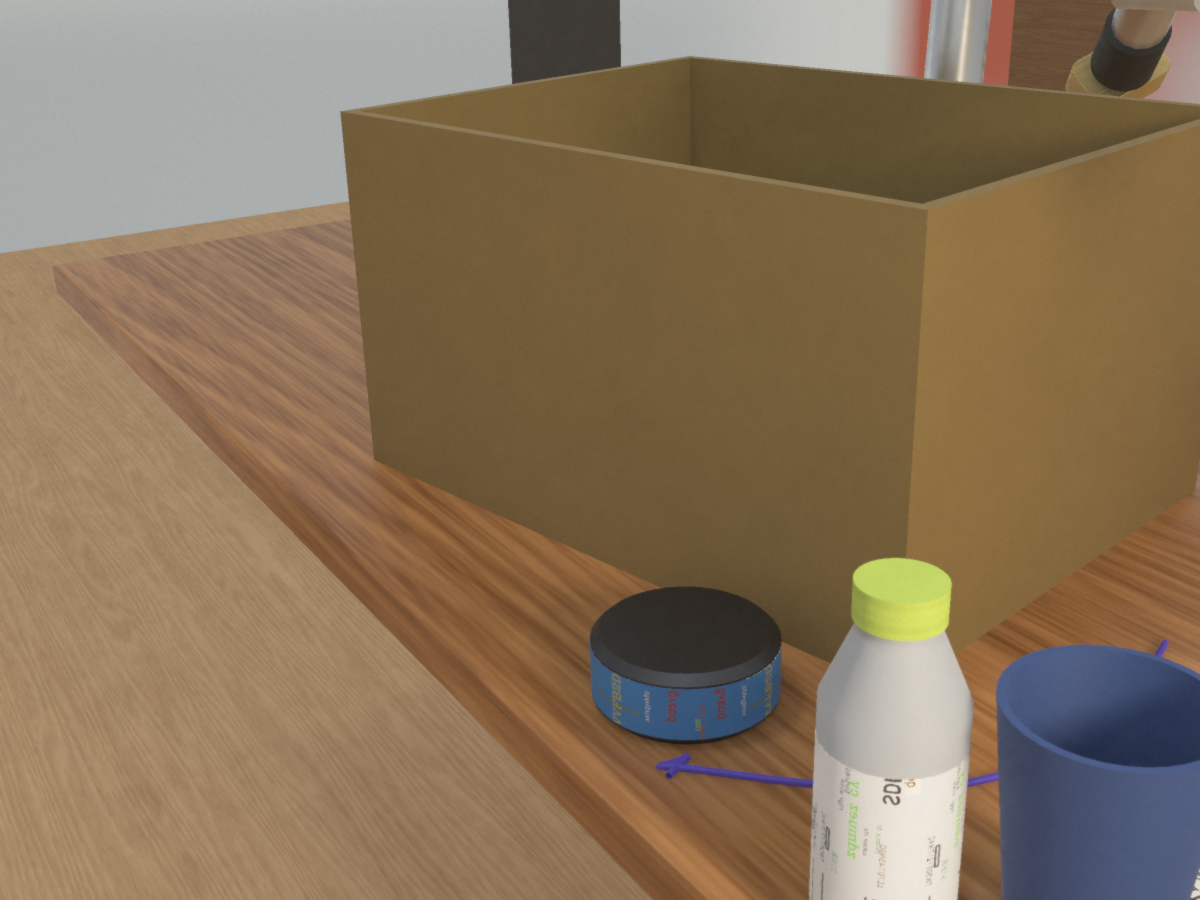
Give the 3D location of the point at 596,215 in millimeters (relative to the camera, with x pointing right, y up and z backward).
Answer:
(-2, 114, -682)

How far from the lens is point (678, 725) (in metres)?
0.590

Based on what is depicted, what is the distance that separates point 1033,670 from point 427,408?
0.462m

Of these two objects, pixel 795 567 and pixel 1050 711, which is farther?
pixel 795 567

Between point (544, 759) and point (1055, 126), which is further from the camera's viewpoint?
point (1055, 126)

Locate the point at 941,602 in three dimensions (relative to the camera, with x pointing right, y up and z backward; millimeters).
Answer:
(104, -46, -425)

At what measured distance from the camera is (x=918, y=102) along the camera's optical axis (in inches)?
34.28

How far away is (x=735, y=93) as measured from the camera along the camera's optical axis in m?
0.974

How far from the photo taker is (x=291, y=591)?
2424mm

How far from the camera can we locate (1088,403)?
690 mm

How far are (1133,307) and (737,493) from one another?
0.223 metres

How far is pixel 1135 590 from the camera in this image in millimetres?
712

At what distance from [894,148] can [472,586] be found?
1.310ft

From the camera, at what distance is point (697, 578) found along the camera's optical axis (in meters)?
0.705

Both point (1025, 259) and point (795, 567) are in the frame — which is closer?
point (1025, 259)

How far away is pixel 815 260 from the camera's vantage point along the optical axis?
593 mm

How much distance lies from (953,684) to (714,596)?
21.8 centimetres
